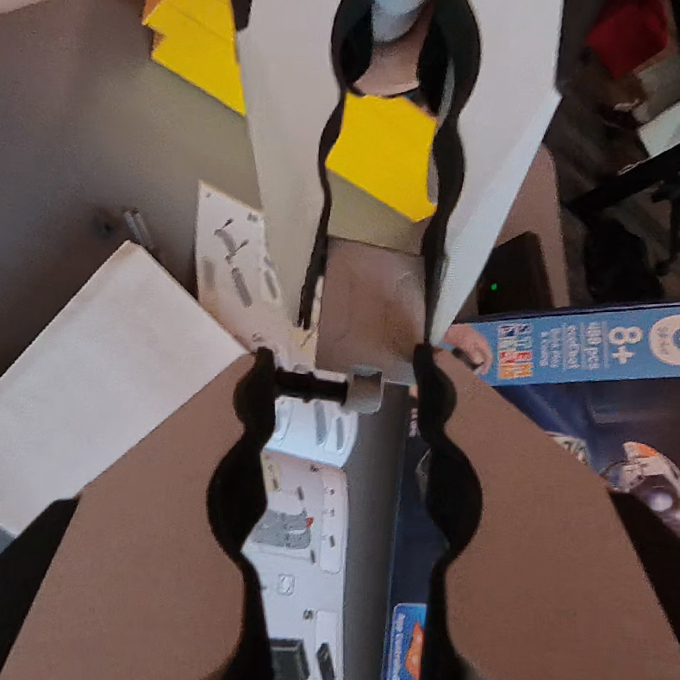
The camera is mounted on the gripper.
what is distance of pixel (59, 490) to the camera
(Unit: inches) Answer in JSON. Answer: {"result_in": 12}
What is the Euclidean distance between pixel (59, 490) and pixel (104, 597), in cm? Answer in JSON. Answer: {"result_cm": 26}
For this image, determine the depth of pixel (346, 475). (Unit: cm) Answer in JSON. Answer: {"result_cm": 48}
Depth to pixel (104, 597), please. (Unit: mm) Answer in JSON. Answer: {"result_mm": 77}
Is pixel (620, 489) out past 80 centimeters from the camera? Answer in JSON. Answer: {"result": false}
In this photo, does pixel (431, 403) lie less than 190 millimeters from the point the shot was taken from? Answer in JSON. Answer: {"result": true}
